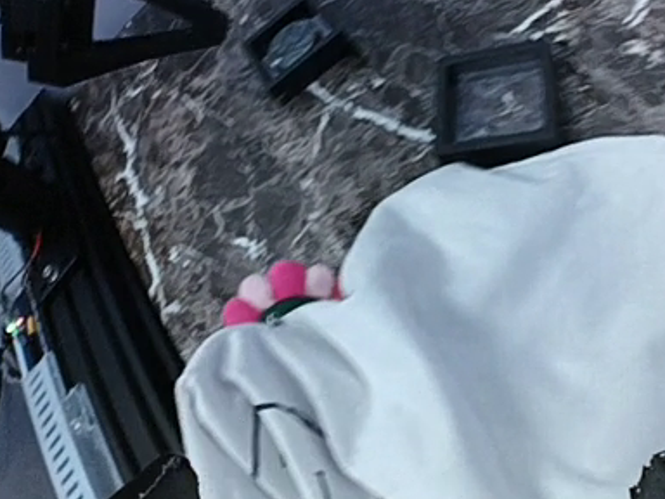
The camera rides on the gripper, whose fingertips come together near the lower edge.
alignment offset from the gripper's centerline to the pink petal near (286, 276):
58mm left, 54mm down
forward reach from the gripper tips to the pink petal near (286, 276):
149mm
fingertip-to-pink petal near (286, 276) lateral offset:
58mm left
